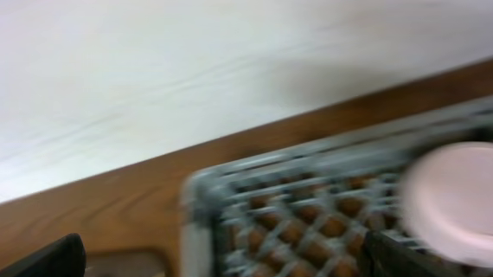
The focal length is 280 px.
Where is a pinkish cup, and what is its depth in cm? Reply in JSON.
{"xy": [453, 202], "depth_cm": 24.6}
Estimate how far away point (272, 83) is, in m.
0.397
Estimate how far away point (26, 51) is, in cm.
32.5
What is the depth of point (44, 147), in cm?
50.2
